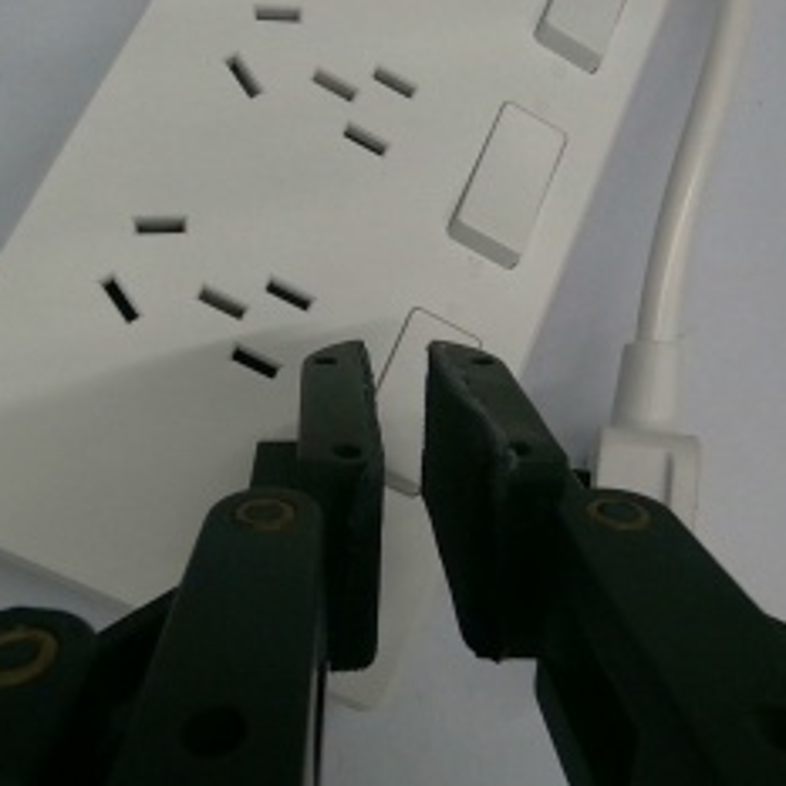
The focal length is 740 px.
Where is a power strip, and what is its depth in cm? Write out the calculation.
Pixel: (318, 187)
Opposite edges: (62, 155), (524, 353)
Apparent size = √((524 - 62)² + (353 - 155)²) = 503 px
Actual size ≈ 8.4 cm
Depth = focal length · actual size / apparent size = 740 · 8.4 / 503 = 12.4 cm
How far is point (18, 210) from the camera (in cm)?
13.7
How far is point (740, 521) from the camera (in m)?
0.164
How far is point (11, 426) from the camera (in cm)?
11.0
